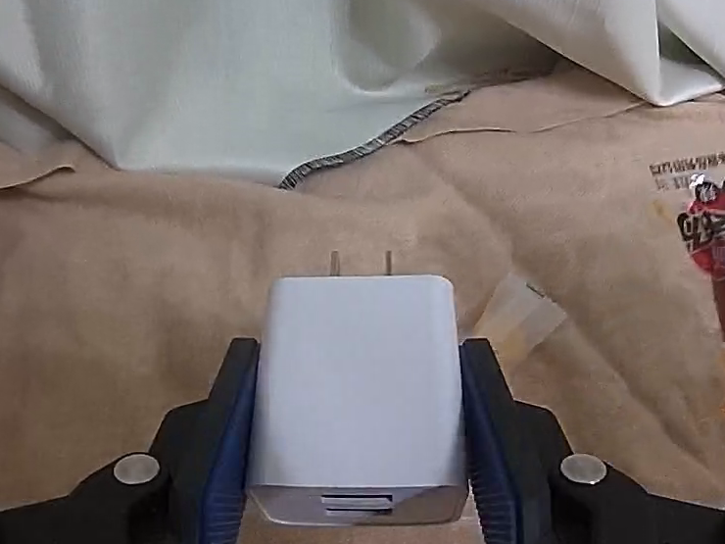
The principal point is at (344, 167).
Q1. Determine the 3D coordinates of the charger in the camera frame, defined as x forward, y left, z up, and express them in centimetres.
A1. [10.3, 0.0, -3.4]

